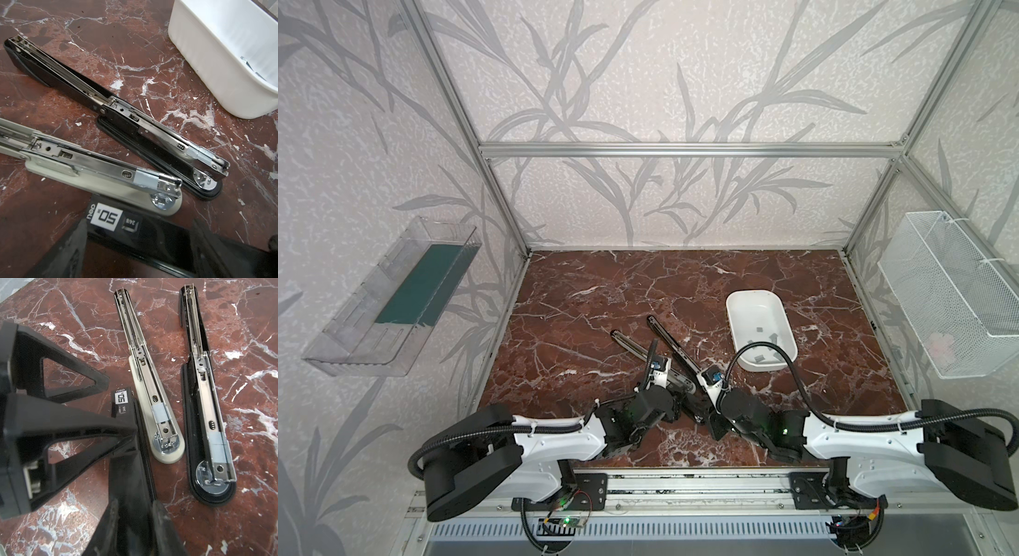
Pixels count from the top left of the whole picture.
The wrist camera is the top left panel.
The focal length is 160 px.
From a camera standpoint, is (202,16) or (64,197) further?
(202,16)

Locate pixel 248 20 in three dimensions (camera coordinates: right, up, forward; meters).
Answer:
(0.207, 0.210, 0.294)

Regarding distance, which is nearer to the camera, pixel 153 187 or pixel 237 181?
pixel 153 187

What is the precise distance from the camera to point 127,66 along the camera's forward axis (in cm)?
24.0

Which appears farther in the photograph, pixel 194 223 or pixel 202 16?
pixel 202 16

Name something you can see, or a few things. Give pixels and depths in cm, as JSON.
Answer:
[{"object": "beige stapler", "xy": [84, 168], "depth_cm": 13.4}, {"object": "labelled black stapler", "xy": [106, 215], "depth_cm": 11.1}, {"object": "grey strip", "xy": [146, 180], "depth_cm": 13.6}, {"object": "opened black stapler", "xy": [156, 134], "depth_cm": 16.0}]

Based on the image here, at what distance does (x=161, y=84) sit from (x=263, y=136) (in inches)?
6.61

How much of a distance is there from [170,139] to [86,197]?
0.321ft

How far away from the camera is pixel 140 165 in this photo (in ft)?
0.57

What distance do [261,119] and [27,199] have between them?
32.4 centimetres

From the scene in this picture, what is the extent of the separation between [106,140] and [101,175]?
4.9 cm

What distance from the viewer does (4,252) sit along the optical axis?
4.67 inches

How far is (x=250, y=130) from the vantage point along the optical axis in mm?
233

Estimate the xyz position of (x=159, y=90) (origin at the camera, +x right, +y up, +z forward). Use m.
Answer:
(0.031, 0.067, 0.231)

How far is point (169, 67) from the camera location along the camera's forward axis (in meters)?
0.26

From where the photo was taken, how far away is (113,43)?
0.26 m

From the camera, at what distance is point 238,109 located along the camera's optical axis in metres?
0.22

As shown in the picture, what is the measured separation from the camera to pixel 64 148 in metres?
0.14
